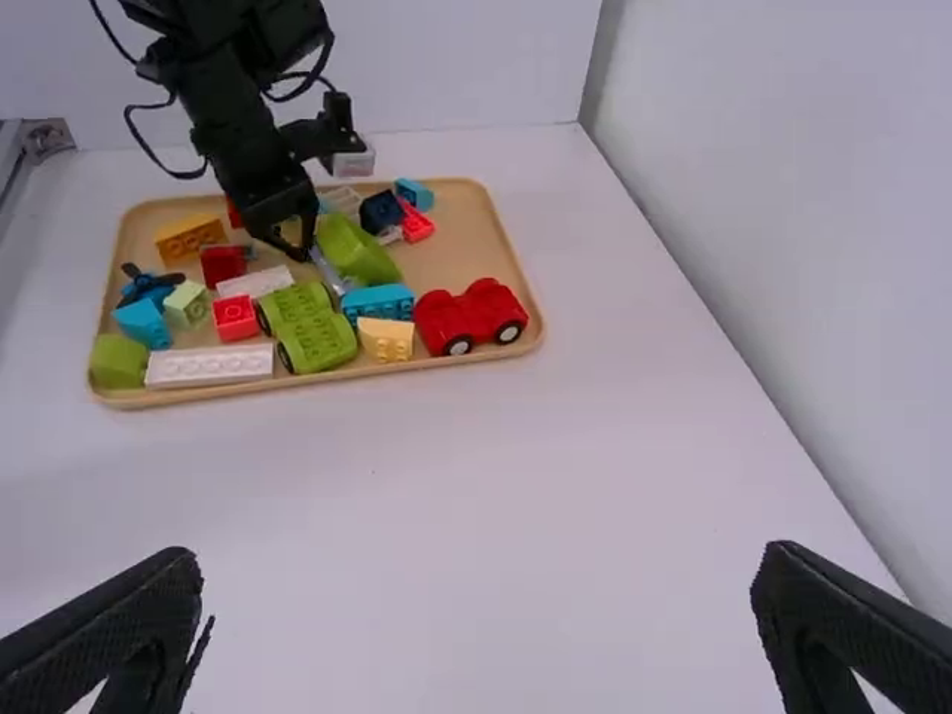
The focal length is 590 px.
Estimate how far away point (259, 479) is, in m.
0.42
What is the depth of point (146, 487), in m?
0.41
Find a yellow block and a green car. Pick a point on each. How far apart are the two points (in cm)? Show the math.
Yellow block: at (384, 338), depth ≈ 47.7 cm
Green car: at (316, 338), depth ≈ 48.0 cm
Gap across the image ≈ 5.7 cm
Depth gap = 48.0 - 47.7 = 0.3 cm
Total distance = √(gap across the image² + depth gap²) = √(5.7² + 0.3²) = 5.7 cm
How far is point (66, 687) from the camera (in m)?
0.07
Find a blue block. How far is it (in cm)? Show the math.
Location: (411, 192)
Edges: (398, 180), (432, 206)
Size in pixels = √((432 - 398)² + (206 - 180)²) = 43 px
Actual size ≈ 4.5 cm
Depth = focal length × actual size / size in pixels = 590 × 4.5 / 43 = 61.7 cm
